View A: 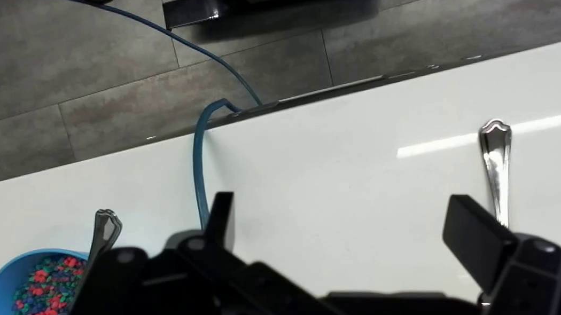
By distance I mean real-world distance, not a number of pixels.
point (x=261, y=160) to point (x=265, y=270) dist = 27.2 cm
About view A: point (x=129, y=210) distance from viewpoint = 39.1 cm
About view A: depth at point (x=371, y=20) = 114.3 cm
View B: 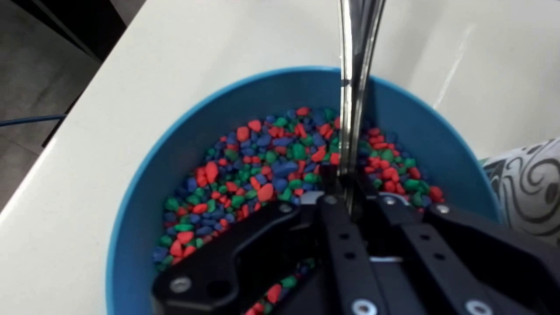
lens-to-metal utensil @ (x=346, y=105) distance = 14.3 cm
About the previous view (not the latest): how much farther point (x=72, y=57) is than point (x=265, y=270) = 119.8 cm
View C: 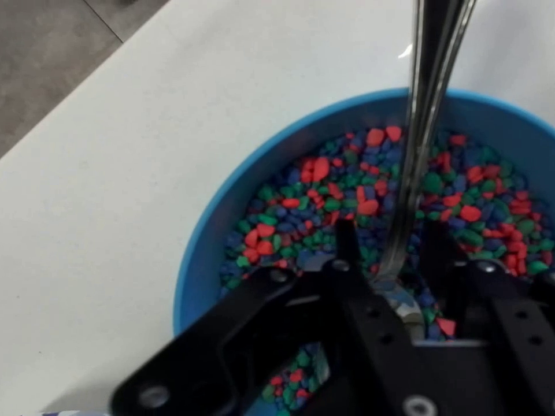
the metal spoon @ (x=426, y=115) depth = 12.9 cm
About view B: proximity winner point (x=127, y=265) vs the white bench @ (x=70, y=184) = point (x=127, y=265)
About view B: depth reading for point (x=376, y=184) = 16.9 cm
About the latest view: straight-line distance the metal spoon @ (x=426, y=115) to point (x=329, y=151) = 4.5 cm
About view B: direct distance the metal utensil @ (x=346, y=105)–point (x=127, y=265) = 11.4 cm
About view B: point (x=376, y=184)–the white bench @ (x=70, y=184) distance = 17.1 cm
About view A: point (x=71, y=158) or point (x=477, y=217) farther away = point (x=71, y=158)
